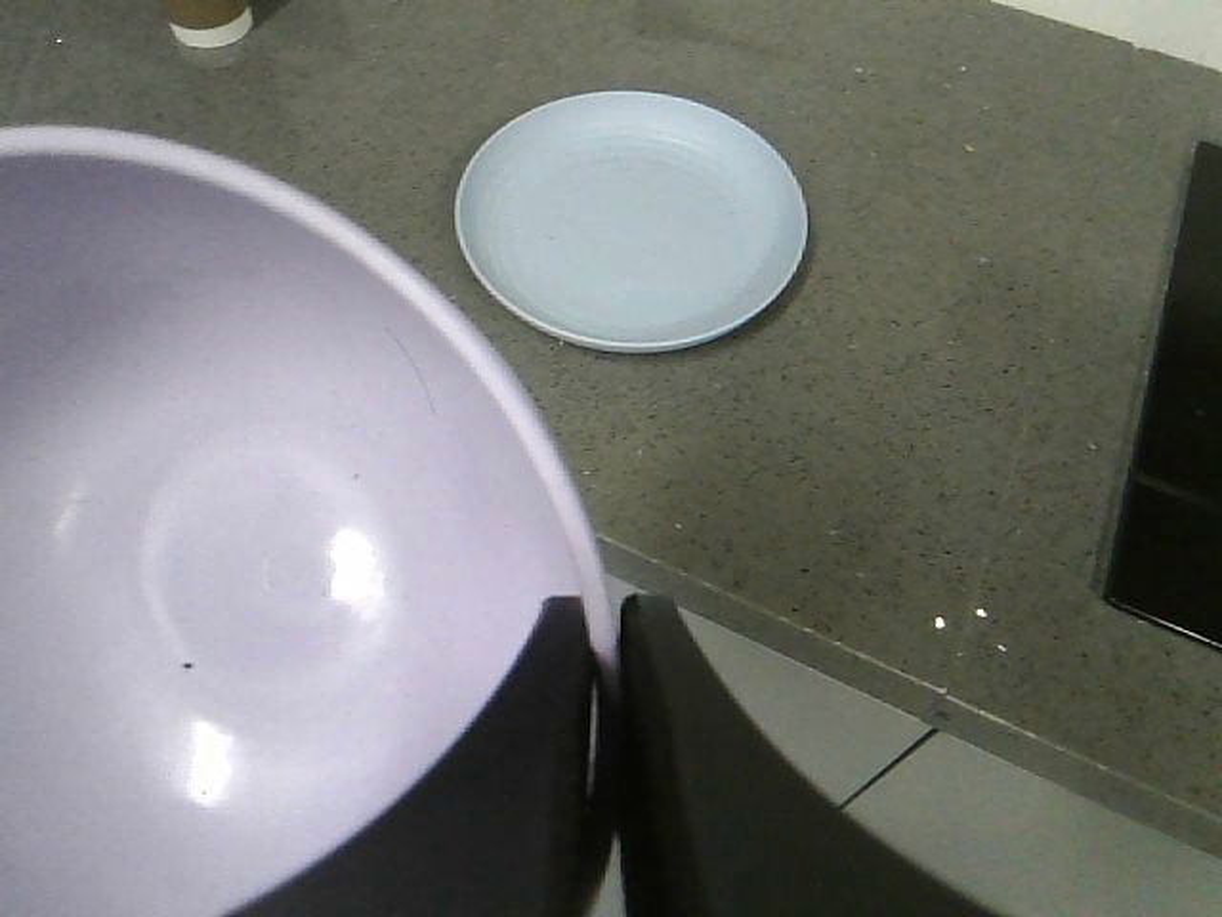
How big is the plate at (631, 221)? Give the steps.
Physical span ≈ 22.1 cm
Endpoints: (457, 221), (806, 221)
Span in pixels = 806 - 457 = 349 px
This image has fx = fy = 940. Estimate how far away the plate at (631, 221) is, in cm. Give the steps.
Distance = focal length · physical span / span in pixels = 940 · 22.1 / 349 = 59.5 cm
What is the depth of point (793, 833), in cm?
6.9
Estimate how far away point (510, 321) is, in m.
0.583
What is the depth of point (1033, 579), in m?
0.497
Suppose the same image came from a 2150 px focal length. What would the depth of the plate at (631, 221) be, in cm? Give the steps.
Distance = focal length · physical span / span in pixels = 2150 · 22.1 / 349 = 136.1 cm
